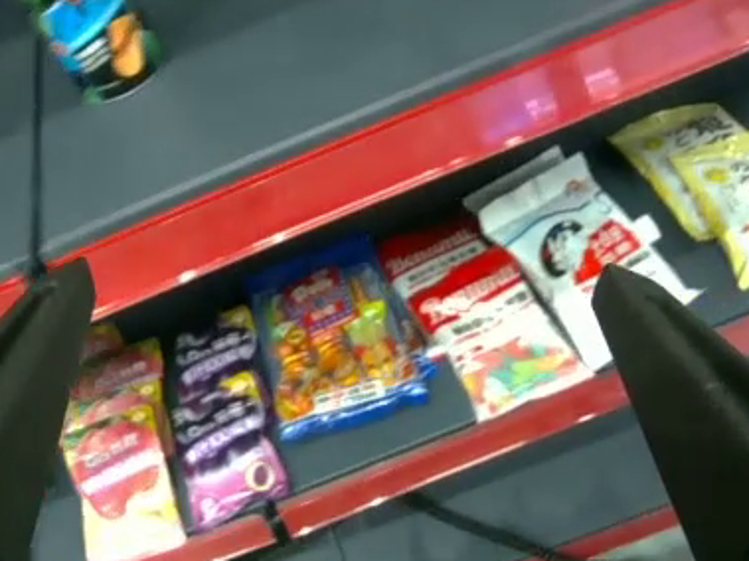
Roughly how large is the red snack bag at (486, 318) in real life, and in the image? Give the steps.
True size: about 16.6 cm
Opposite edges: (456, 268), (535, 398)
Apparent size = sqrt((535 - 456)^2 + (398 - 268)^2) = 152 px
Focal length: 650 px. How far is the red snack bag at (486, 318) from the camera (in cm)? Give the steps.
Distance from the camera = focal length * true size / apparent size = 650 * 16.6 / 152 = 71.0 cm
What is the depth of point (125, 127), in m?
0.423
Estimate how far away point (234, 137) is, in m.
0.376
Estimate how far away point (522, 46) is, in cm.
34.3
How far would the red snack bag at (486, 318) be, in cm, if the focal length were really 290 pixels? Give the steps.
Distance from the camera = focal length * true size / apparent size = 290 * 16.6 / 152 = 31.7 cm
